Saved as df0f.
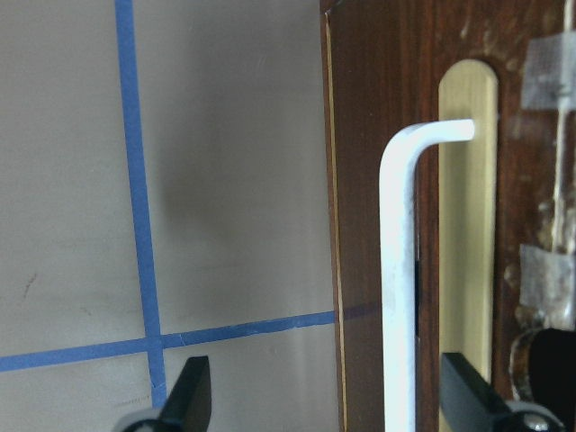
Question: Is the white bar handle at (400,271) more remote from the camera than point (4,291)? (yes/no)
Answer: No.

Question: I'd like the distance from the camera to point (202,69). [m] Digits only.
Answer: 0.269

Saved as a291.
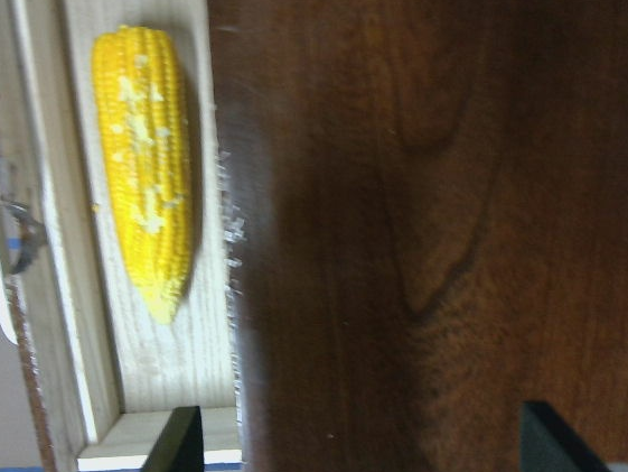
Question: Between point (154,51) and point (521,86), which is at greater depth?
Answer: point (154,51)

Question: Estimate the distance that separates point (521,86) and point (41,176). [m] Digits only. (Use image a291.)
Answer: 0.271

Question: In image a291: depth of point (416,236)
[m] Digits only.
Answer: 0.269

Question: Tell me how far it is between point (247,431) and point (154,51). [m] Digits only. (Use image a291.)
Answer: 0.220

